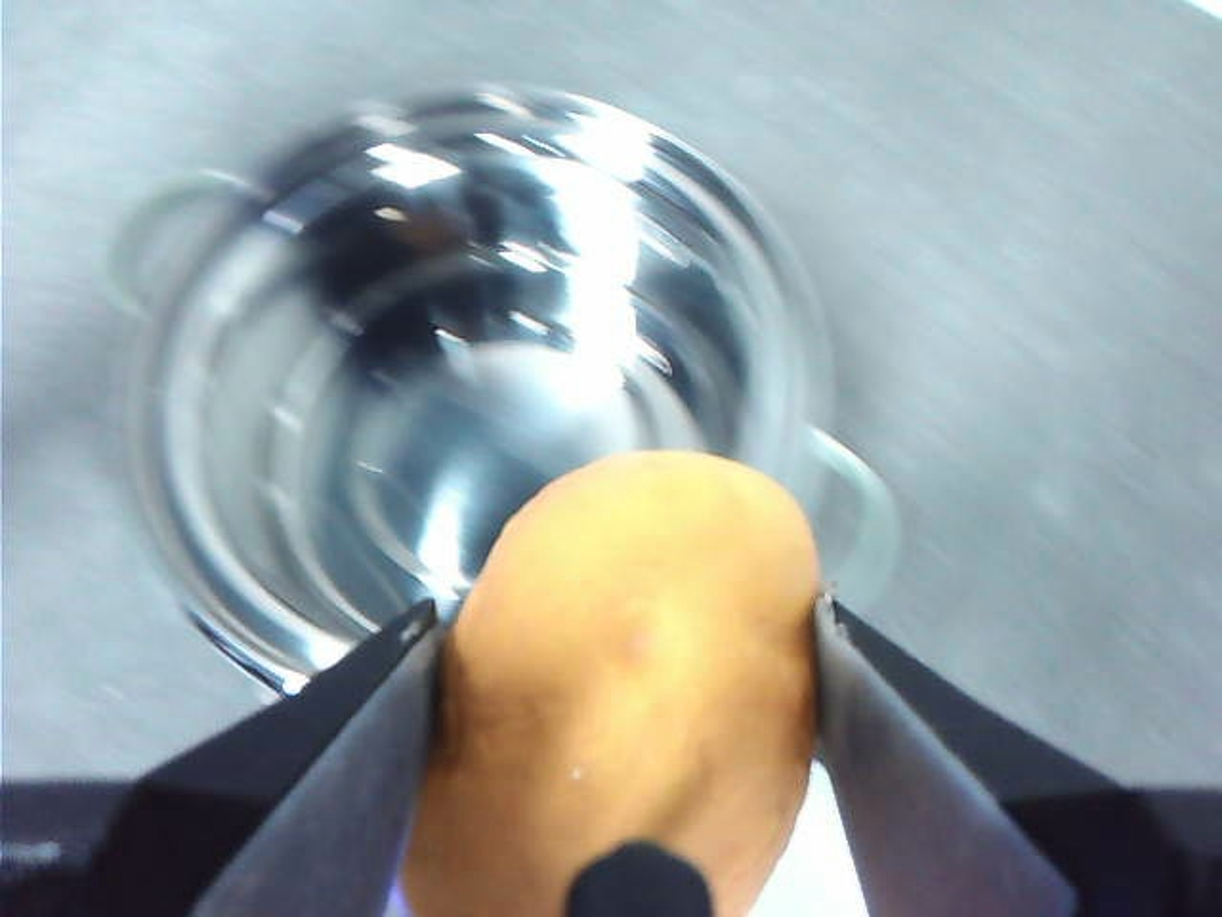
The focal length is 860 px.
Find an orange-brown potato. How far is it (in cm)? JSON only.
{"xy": [631, 658], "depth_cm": 12.1}
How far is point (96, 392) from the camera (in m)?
0.432
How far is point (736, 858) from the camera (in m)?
0.121
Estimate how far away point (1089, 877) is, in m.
0.087
